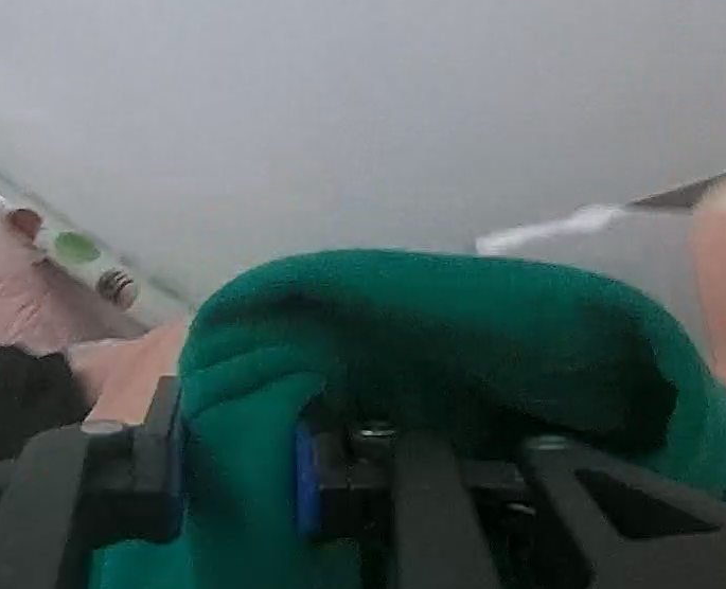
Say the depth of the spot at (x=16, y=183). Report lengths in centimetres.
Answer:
168.2
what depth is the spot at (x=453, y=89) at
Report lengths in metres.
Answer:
1.302
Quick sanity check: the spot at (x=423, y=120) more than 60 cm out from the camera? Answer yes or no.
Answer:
yes
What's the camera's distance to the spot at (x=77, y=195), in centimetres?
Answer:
165.5
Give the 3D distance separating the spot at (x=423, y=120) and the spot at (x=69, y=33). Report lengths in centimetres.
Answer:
71.1
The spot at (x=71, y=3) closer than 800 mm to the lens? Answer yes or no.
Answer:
no
